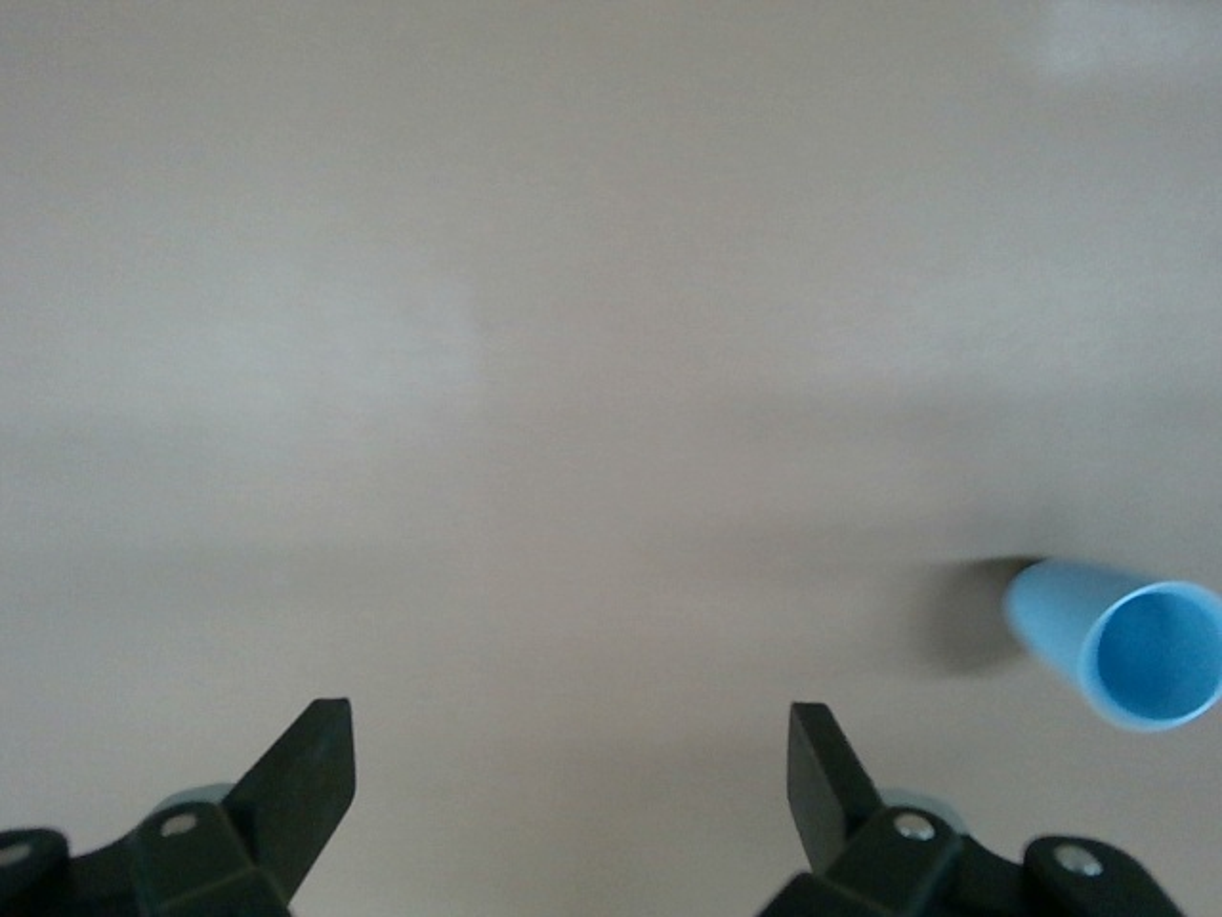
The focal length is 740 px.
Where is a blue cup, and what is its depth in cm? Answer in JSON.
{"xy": [1135, 640], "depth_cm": 44.0}
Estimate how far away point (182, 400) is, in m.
0.466
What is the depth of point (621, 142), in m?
0.447
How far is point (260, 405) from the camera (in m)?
0.466
